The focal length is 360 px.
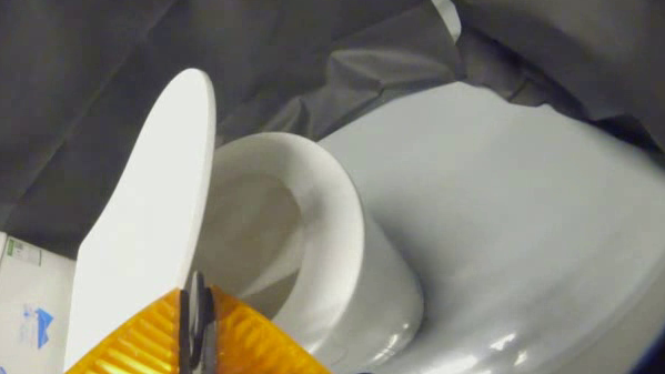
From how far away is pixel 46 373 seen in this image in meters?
0.317

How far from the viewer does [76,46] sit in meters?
0.634

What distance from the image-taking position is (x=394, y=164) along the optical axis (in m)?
0.861

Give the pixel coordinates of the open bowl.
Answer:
[334, 243]

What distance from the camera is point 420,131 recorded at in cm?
86.7

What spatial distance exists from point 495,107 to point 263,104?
0.672m

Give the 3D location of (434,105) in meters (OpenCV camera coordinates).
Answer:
(0.277, -0.222, 0.881)

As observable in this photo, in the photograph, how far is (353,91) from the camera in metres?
1.009

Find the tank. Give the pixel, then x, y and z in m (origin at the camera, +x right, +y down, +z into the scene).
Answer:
[1,321], at (-0.434, 0.253, 0.312)

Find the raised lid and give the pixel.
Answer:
(150, 210)

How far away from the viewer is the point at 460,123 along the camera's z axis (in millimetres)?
799

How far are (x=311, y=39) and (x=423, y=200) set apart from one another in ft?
1.859

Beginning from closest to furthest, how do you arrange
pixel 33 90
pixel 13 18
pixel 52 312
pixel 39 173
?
pixel 52 312 → pixel 13 18 → pixel 33 90 → pixel 39 173

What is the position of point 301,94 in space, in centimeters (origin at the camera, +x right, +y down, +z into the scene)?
(-8.5, -31.6, 105.3)

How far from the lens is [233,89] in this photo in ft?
3.143

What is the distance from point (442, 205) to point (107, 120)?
884 mm

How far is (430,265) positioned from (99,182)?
3.188 feet

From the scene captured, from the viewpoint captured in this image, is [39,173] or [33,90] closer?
[33,90]

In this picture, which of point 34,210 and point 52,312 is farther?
point 34,210

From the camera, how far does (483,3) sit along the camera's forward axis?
57.1 cm
